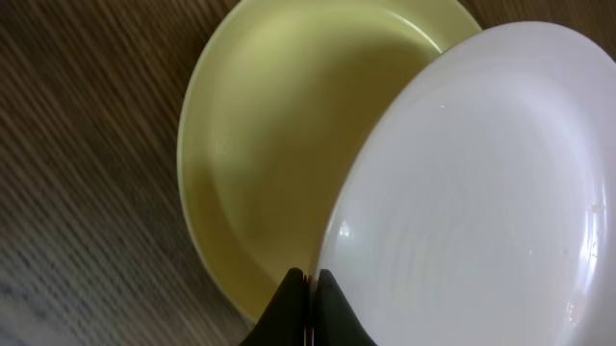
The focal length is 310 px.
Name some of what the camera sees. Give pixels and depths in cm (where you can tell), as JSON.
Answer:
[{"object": "white plate", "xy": [481, 192]}, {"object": "yellow-green plate", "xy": [279, 135], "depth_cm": 15.7}]

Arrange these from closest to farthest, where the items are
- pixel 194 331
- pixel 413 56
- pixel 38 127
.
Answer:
pixel 38 127 < pixel 194 331 < pixel 413 56

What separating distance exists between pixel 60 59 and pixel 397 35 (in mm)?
160

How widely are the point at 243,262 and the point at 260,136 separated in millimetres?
61

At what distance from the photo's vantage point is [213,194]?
142mm

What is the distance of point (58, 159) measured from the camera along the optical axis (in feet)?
0.411

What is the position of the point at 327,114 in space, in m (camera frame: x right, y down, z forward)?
(0.009, -0.031, 0.165)

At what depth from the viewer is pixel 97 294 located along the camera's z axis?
133 mm

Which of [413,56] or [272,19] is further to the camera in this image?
[413,56]

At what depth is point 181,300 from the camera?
0.146 meters

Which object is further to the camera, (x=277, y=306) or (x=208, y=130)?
(x=208, y=130)

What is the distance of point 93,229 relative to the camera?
0.431 ft

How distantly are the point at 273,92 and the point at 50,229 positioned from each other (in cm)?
11.1

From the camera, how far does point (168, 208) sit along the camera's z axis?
14.2 cm

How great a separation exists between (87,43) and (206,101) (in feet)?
0.172

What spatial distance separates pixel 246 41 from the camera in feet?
0.458

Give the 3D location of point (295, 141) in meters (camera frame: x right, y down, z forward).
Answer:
(-0.007, -0.016, 0.160)

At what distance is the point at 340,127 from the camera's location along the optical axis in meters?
0.168
